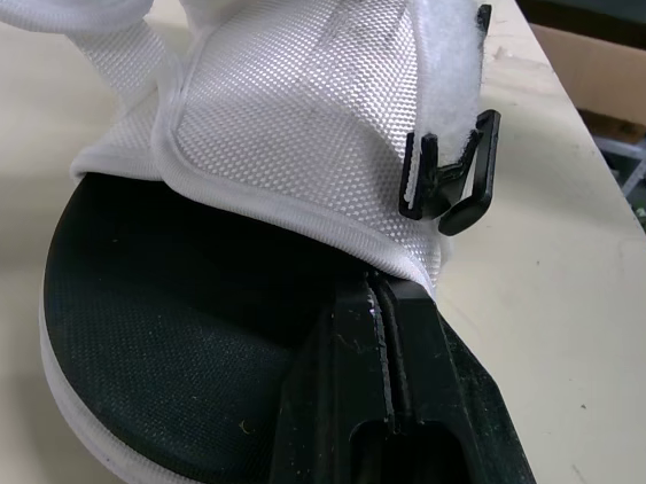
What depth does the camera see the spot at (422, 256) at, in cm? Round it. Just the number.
9
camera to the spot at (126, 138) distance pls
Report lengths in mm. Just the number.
109
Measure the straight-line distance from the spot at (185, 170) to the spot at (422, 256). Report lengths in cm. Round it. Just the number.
5
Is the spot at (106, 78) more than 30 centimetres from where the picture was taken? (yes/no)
no
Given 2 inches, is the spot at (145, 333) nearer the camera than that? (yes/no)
no
